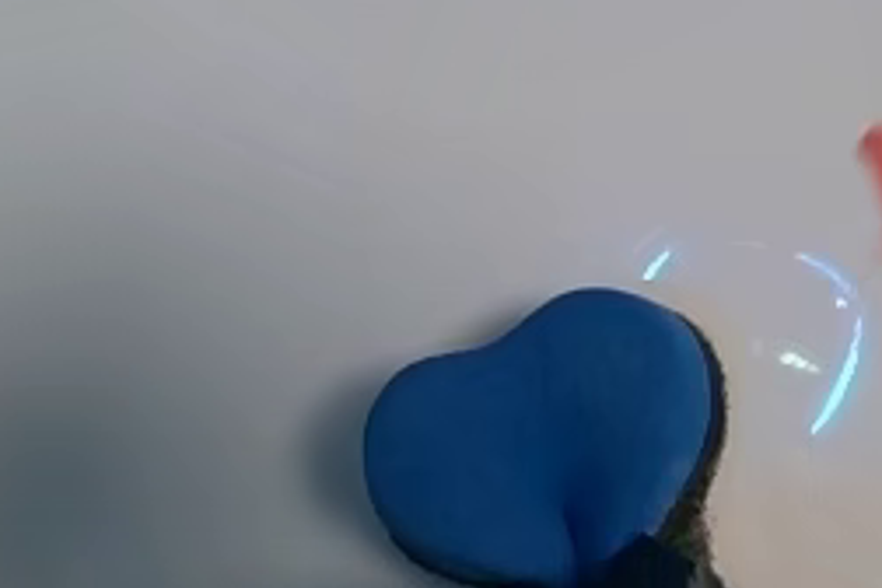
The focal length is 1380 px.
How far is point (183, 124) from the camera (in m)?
0.160
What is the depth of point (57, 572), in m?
0.171
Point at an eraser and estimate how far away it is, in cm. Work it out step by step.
Location: (533, 435)
Edge pixels: (386, 527), (718, 370)
Size in the image = √((718 - 386)² + (527 - 370)²) = 367 px
Real size ≈ 3.5 cm
Depth = focal length × real size / size in the image = 1380 × 3.5 / 367 = 13.2 cm
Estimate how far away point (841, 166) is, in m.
0.153
